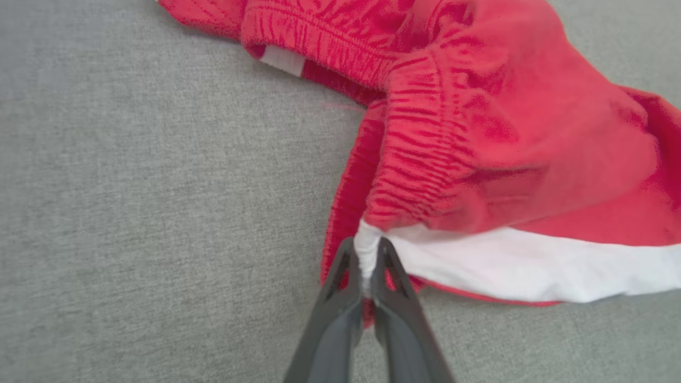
Q: Please determine how far apart the surface at x=88, y=225 and the surface at x=327, y=86 are. Answer in mm. No need to be exact.
A: Roughly 121 mm.
Q: What depth would a depth sensor at the camera report for the surface at x=114, y=278? Answer in mm. No need to be exact.
A: That's 125 mm.
Q: In this picture, how far from the camera is the surface at x=46, y=334? Answer in mm. No need to be exact.
A: 114 mm or so.
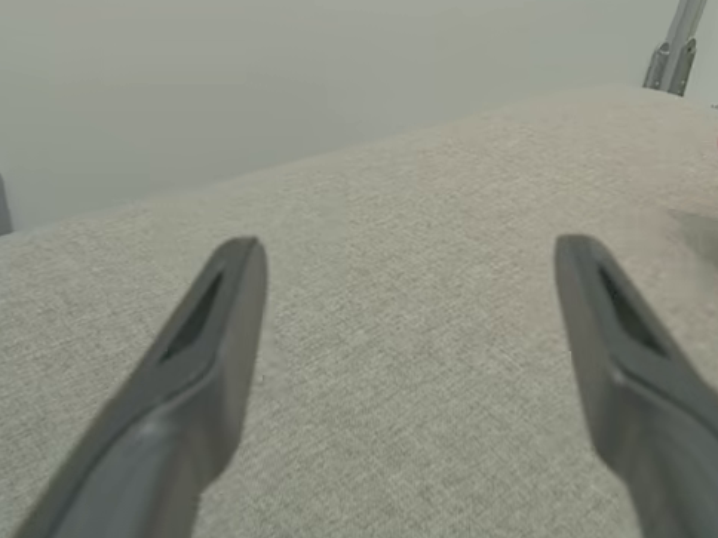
Q: Please determine how far apart the surface at x=330, y=347 and the surface at x=214, y=338 are. Answer in mm. No need to be exact.
A: Roughly 169 mm.
Q: What depth would a depth sensor at the camera report for the surface at x=353, y=245? Answer in mm. No need to be exact.
A: That's 313 mm.
Q: In this picture, how far from the camera is the surface at x=143, y=246? Answer in mm. No need to be exact.
A: 310 mm or so.
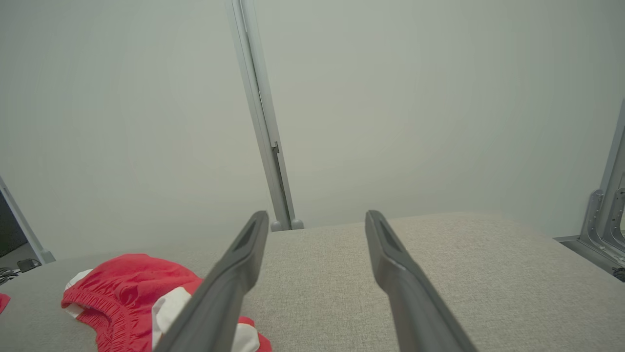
Q: Please determine how far apart the surface at x=412, y=303 and the garment near x=127, y=278 are. Answer in mm. No need to be exact.
A: Roughly 369 mm.
Q: What depth would a depth sensor at the camera report for the surface at x=177, y=165? Answer in mm. No need to be exact.
A: That's 758 mm.
Q: In this picture, how far from the camera is the surface at x=412, y=303? Answer in mm. No need to be exact.
A: 66 mm or so.
